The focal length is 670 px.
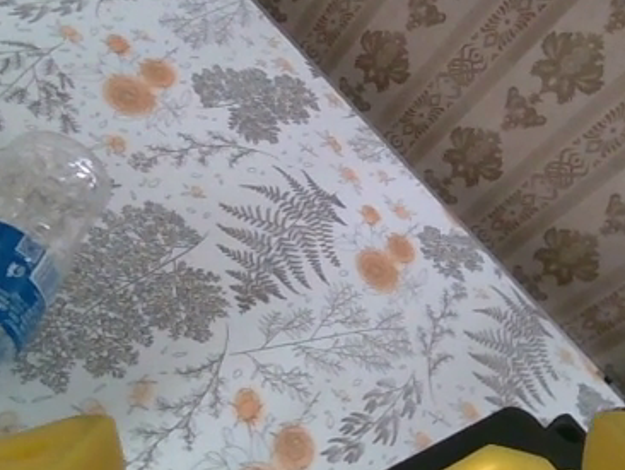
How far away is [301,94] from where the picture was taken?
24.60 inches

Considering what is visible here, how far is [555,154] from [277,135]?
27.0 cm

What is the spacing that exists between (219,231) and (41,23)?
212 millimetres

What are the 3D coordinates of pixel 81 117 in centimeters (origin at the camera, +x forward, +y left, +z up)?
(47.5, 16.4, 8.4)

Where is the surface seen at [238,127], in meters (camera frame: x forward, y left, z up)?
(0.553, 0.061, 0.090)

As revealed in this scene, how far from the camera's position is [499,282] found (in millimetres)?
619

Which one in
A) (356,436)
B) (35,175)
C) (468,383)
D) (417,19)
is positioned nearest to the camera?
(35,175)

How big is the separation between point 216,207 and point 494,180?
0.320m

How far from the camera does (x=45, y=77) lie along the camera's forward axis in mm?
478

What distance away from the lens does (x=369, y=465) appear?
439 mm

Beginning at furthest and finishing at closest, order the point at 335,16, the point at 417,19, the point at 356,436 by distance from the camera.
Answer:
the point at 335,16, the point at 417,19, the point at 356,436

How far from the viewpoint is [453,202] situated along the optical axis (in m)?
0.720

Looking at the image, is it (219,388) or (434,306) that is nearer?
(219,388)

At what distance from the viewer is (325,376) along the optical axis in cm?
46.0

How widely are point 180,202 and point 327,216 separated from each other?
12.8cm

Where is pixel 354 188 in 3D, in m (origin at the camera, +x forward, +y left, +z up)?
(0.587, -0.037, 0.041)

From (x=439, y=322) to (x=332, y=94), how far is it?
24.8 centimetres

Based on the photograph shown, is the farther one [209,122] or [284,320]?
[209,122]

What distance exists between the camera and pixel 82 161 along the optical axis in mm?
395

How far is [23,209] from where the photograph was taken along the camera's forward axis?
34.4cm

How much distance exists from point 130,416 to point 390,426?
0.590ft

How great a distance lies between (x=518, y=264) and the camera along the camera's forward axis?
0.703m
